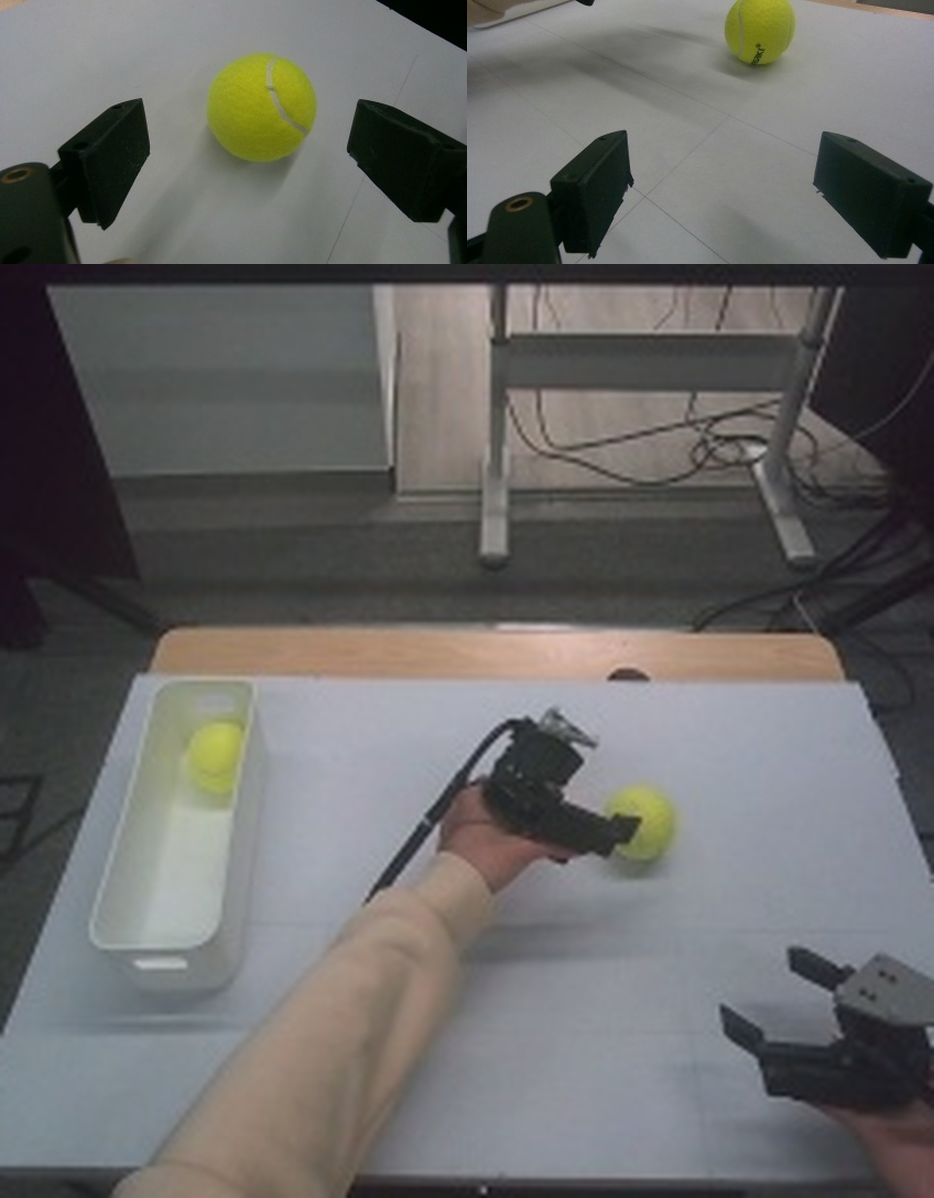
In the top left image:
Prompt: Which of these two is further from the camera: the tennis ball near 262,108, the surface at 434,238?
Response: the surface at 434,238

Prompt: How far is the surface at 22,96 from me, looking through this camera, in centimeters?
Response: approx. 15.7 centimeters

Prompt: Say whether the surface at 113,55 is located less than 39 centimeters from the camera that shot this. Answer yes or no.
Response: yes

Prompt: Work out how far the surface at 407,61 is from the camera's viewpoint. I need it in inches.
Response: approx. 10.3 inches

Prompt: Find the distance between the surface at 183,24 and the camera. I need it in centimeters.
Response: approx. 21.6 centimeters

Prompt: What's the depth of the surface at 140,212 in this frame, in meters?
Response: approx. 0.139 meters

